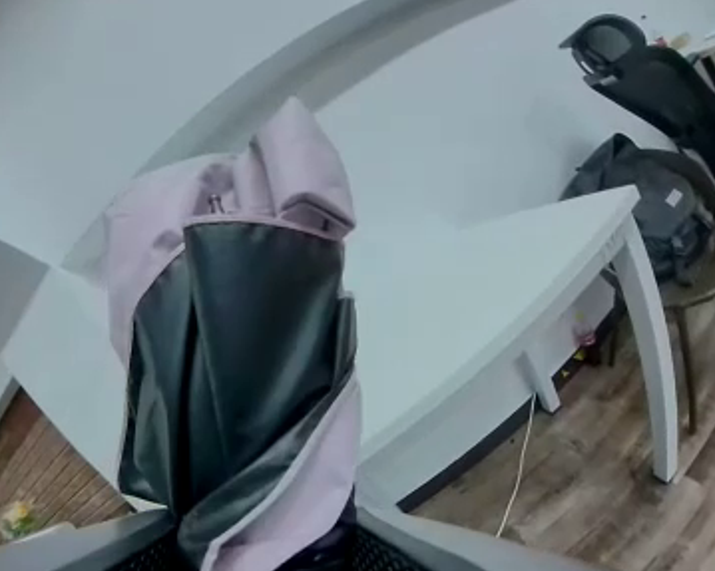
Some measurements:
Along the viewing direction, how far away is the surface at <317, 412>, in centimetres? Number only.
7.8

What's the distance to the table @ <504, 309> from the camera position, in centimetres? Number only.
42.1

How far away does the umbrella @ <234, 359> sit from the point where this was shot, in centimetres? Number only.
7.1

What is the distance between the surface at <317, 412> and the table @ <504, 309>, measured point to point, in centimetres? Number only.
40.4

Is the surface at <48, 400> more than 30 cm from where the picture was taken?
Yes

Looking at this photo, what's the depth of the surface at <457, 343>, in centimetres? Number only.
42.7

